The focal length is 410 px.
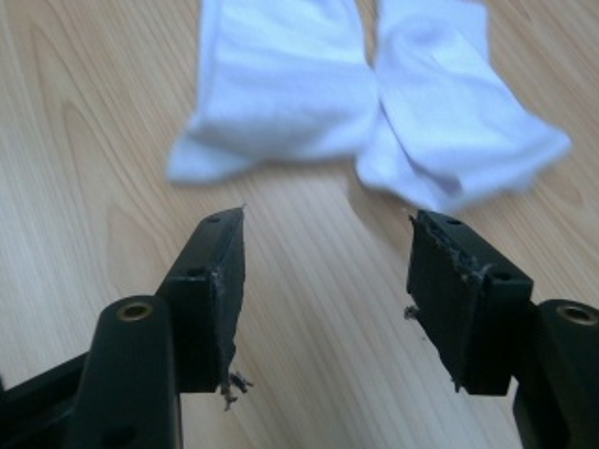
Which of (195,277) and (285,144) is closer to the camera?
(195,277)

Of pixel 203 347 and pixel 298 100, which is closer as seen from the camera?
pixel 203 347

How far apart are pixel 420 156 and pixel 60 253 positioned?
0.174 m

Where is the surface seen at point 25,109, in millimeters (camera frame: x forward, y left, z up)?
(186, 129, 54)

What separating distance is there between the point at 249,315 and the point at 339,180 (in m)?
0.080

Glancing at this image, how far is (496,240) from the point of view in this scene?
8.29 inches

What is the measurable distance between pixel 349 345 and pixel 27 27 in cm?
22.2

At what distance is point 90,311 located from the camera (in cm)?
16.3

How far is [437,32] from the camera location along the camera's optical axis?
24.8 centimetres

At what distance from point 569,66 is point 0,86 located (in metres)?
0.326

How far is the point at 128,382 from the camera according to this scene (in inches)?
2.13

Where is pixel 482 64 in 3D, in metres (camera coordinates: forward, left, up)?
(0.237, -0.105, 0.092)

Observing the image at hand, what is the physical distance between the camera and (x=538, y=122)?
21.6 cm

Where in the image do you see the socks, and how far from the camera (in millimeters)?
(360,92), 210 millimeters

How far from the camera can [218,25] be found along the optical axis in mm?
220

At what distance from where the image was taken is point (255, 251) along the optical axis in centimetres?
18.5

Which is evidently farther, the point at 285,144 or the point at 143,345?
the point at 285,144

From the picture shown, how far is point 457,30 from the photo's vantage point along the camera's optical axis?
9.82 inches
